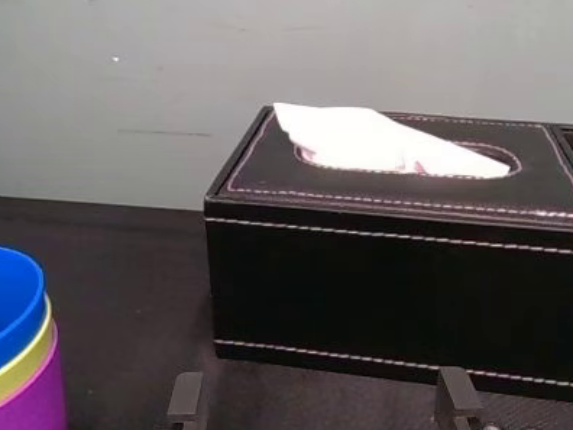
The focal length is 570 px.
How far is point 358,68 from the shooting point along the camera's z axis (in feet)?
2.03

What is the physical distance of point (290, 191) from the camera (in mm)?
258

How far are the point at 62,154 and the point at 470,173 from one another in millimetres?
600

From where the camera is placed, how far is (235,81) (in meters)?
0.65

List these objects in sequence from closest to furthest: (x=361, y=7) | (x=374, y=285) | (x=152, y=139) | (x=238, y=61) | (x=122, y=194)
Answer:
(x=374, y=285) < (x=361, y=7) < (x=238, y=61) < (x=152, y=139) < (x=122, y=194)

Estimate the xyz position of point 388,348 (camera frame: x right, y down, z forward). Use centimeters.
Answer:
(4.9, 6.4, 27.6)

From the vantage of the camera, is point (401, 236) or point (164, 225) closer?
point (401, 236)

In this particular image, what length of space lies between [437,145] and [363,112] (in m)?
0.04

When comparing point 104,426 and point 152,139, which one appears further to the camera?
point 152,139

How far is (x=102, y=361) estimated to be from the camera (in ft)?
0.98

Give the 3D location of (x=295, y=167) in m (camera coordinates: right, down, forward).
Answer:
(0.005, -0.024, 0.282)

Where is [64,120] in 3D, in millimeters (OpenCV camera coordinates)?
(-279, -118, 712)

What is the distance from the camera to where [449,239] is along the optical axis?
241 mm

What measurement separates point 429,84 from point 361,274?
1.352 feet

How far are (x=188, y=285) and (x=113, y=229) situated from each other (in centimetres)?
9.2

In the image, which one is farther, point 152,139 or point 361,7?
point 152,139

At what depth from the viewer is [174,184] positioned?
0.73 m

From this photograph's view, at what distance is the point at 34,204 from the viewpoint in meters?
0.44

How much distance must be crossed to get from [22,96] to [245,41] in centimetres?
29.9

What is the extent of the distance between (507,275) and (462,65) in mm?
409

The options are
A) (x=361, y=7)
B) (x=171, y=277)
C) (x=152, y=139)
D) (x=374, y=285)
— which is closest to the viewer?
(x=374, y=285)

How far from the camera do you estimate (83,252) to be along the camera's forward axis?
387 millimetres

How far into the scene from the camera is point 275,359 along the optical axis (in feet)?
0.96
